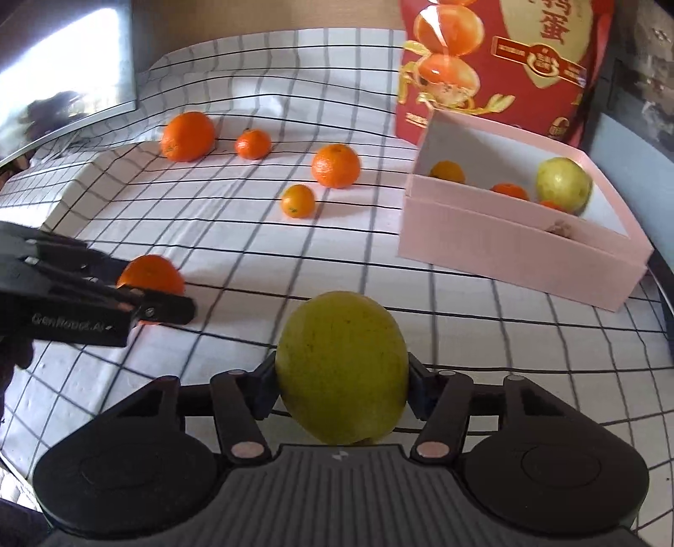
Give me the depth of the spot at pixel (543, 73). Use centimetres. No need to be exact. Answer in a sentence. It's 24 cm away.
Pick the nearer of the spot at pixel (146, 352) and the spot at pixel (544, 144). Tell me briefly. Should be the spot at pixel (146, 352).
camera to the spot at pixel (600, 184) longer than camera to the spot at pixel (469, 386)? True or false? true
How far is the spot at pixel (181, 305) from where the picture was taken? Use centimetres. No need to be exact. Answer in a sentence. The camera is 17 cm from the spot at pixel (181, 305).
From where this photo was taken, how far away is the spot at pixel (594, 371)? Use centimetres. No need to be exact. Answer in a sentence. That's 15 cm.
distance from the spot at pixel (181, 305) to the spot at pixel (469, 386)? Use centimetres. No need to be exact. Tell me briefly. Estimated: 16 cm.
